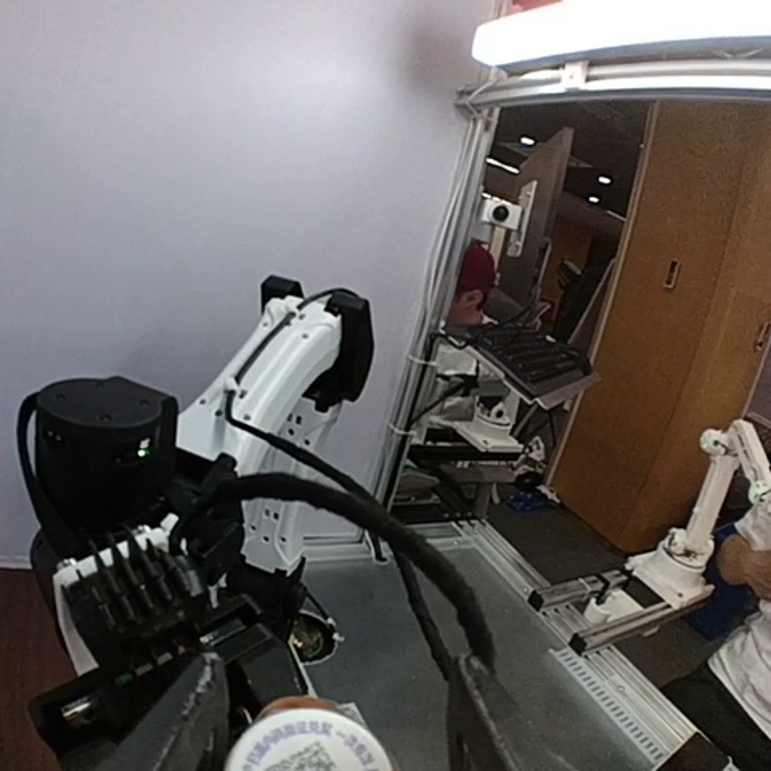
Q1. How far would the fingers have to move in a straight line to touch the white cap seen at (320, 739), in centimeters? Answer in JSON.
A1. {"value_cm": 1.7}

